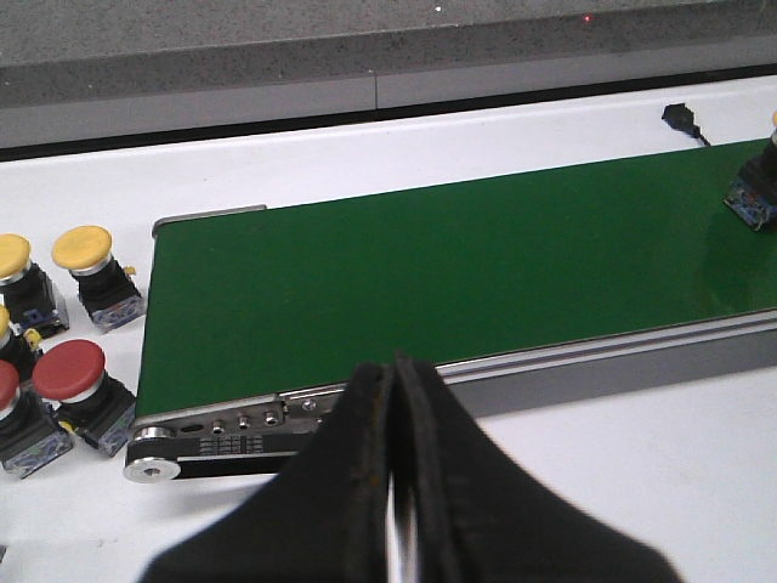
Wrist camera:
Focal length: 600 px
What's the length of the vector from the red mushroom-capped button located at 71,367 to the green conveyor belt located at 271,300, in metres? Measured point to point, the red mushroom-capped button located at 71,367 and the green conveyor belt located at 271,300 are 0.116 metres apart.
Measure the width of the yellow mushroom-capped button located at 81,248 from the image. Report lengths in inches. From the image, the width of the yellow mushroom-capped button located at 81,248 is estimated at 1.4 inches.
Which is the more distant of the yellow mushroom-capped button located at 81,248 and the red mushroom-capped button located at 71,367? Of the pair the yellow mushroom-capped button located at 81,248 and the red mushroom-capped button located at 71,367, the one farther out is the yellow mushroom-capped button.
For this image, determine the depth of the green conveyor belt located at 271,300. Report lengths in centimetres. The z-distance from the camera to the green conveyor belt located at 271,300 is 37.4 centimetres.
